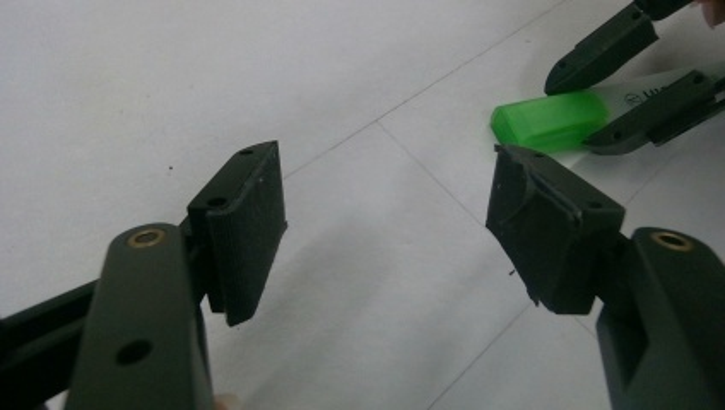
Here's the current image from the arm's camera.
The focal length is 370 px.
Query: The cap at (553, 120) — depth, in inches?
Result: approx. 5.7 in
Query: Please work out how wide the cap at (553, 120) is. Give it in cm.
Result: approx. 2.2 cm
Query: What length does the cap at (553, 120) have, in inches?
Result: approx. 1.7 in
